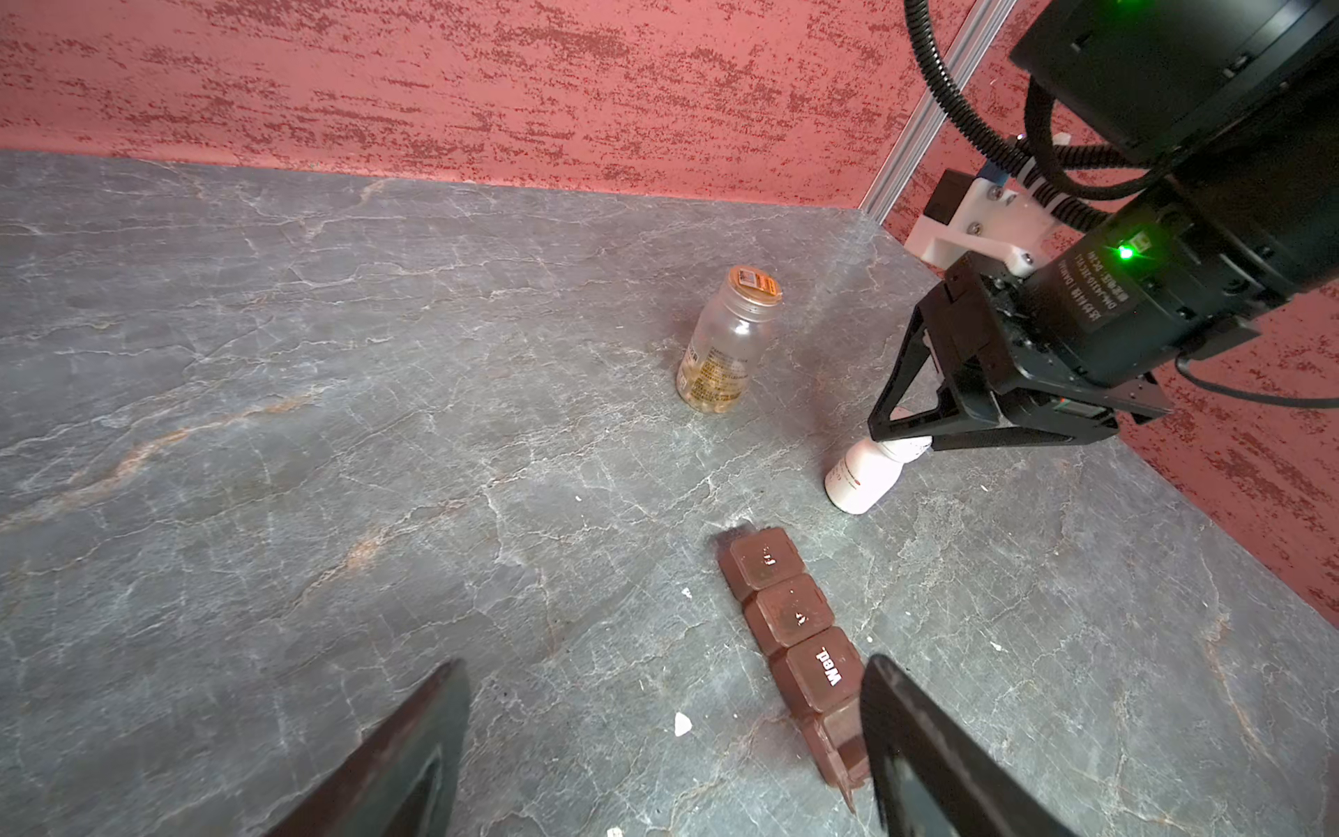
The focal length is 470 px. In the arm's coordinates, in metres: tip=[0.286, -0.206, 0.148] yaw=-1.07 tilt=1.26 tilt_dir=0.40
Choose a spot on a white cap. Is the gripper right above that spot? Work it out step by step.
White cap: at (913, 451)
Spot straight below the gripper: (562, 803)
Offset right in the image ≈ 0.180 m
Offset up in the image ≈ 0.154 m
Image right, in the arm's axes = (cos(yaw), sin(yaw)) = (cos(-1.07), sin(-1.07)) = (0.480, -0.877)
Image up, in the arm's axes = (-sin(yaw), cos(yaw)) = (0.877, 0.480)
Move = offset right · image right + offset up · image up = 0.180 · (0.480, -0.877) + 0.154 · (0.877, 0.480) = (0.221, -0.084) m
Target = tip + move = (0.286, -0.206) + (0.221, -0.084) = (0.507, -0.290) m
Length of the move = √(0.221² + (-0.084)²) = 0.236 m
Lined up (within 0.02 m)? 0.236 ≥ 0.02, so no
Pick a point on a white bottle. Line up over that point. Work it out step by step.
White bottle: at (867, 472)
Spot straight below the gripper: (562, 803)
Offset right in the image ≈ 0.171 m
Offset up in the image ≈ 0.161 m
Image right, in the arm's axes = (cos(yaw), sin(yaw)) = (cos(-1.07), sin(-1.07)) = (0.480, -0.877)
Image up, in the arm's axes = (-sin(yaw), cos(yaw)) = (0.877, 0.480)
Move = offset right · image right + offset up · image up = 0.171 · (0.480, -0.877) + 0.161 · (0.877, 0.480) = (0.223, -0.073) m
Target = tip + move = (0.286, -0.206) + (0.223, -0.073) = (0.509, -0.279) m
Length of the move = √(0.223² + (-0.073)²) = 0.235 m
Lined up before the move (within 0.02 m)? 0.235 ≥ 0.02, so no
